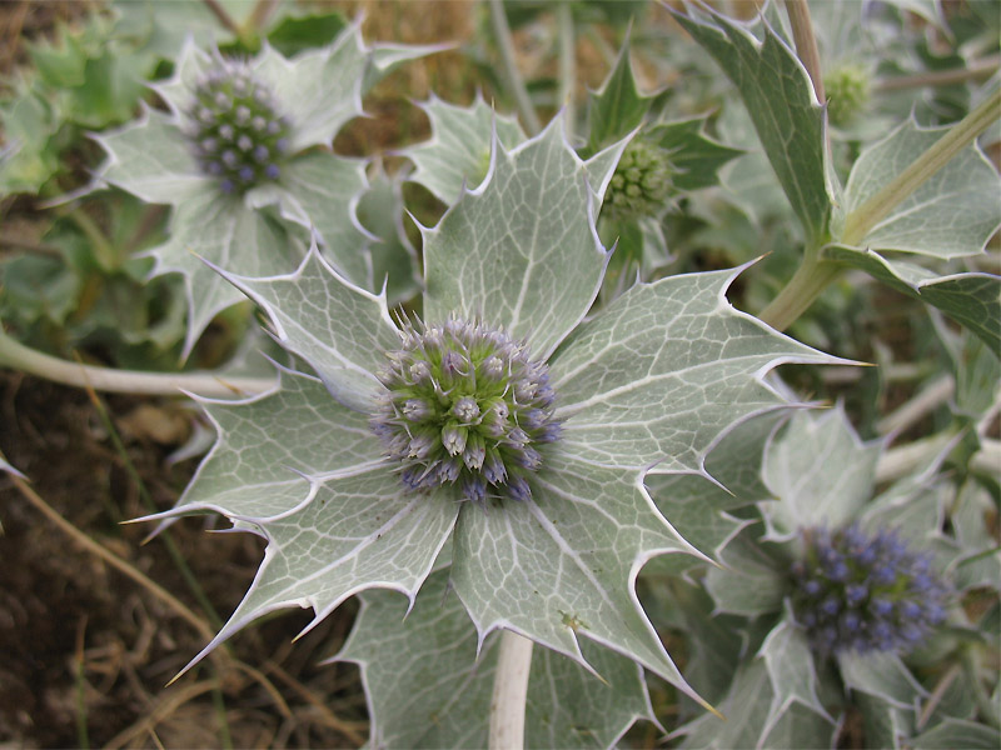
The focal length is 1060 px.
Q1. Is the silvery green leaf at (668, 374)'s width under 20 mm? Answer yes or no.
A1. No.

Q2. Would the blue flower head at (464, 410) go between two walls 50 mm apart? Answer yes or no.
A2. Yes.

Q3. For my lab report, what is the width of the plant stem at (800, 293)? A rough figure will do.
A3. Approx. 5 mm.

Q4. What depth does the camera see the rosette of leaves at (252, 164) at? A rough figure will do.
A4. Approx. 197 mm.

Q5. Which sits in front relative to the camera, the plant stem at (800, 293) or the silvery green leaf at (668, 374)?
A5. The silvery green leaf.

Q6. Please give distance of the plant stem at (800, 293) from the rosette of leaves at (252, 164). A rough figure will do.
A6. Approx. 101 mm.

